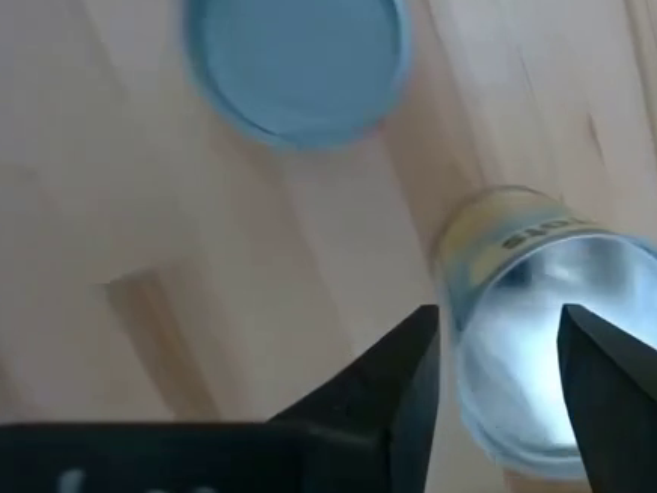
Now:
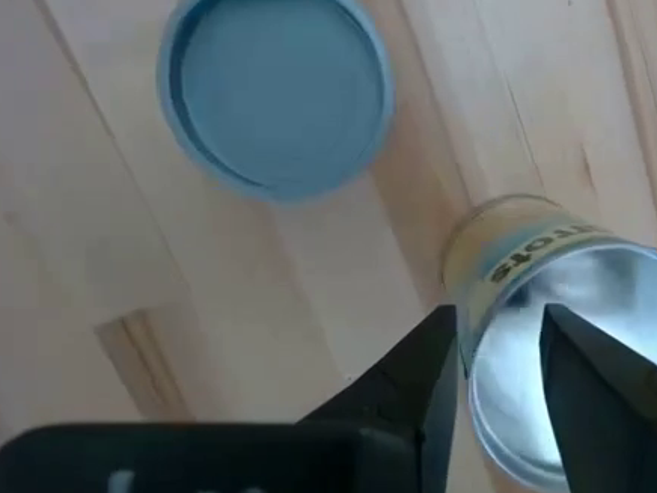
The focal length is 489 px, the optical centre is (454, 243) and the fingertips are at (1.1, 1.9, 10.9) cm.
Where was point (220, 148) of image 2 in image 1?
[233, 91]
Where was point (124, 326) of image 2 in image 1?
[134, 286]
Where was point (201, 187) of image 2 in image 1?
[214, 136]
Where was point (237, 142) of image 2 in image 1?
[253, 85]
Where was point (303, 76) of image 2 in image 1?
[323, 24]
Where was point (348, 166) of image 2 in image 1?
[360, 123]
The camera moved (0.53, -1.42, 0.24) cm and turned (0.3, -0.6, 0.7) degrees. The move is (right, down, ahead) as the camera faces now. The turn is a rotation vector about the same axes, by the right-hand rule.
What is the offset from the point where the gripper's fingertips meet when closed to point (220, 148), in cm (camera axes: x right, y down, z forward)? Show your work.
Match in image 1: (233, 91)
Lens distortion: small
Without the rotation = (233, 91) rotated by (-0.3, 0.6, -0.7) degrees = (238, 97)
Parallax in y = 97 - 148 = -51 px
Pixels from centre = 97 - 243 = -146 px
Depth = (focal length × move down - pixels from centre × move ahead) / parallax = (489 × (-1.42) - (-146) × 0.24) / (-51) = (-694.38 - (-35.04)) / (-51) = -659.34 / (-51) = 12.9 cm
Right of the camera = (x - centre x) × depth / focal length = (220 - 454) × 12.9 / 489 = -6.2 cm
Down from the camera = (y - centre y) × depth / focal length = (148 - 243) × 12.9 / 489 = -2.5 cm
Offset = (right, down, depth) - fingertips = (-6.2, -2.5, 12.9) - (1.1, 1.9, 10.9) = (-7.3, -4.4, 2.0) cm
Between the fingers? no
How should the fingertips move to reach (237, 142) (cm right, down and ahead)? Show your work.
Match in image 1: (253, 85)
Lens distortion: small
Without the rotation = (253, 85) rotated by (-0.3, 0.6, -0.7) degrees = (257, 91)
Parallax in y = 91 - 142 = -51 px
Pixels from centre = 91 - 243 = -152 px
Depth = (focal length × move down - pixels from centre × move ahead) / parallax = (489 × (-1.42) - (-152) × 0.24) / (-51) = (-694.38 - (-36.48)) / (-51) = -657.9 / (-51) = 12.9 cm
Right of the camera = (x - centre x) × depth / focal length = (237 - 454) × 12.9 / 489 = -5.7 cm
Down from the camera = (y - centre y) × depth / focal length = (142 - 243) × 12.9 / 489 = -2.7 cm
Offset = (right, down, depth) - fingertips = (-5.7, -2.7, 12.9) - (1.1, 1.9, 10.9) = (-6.8, -4.6, 2.0) cm
Between the fingers? no
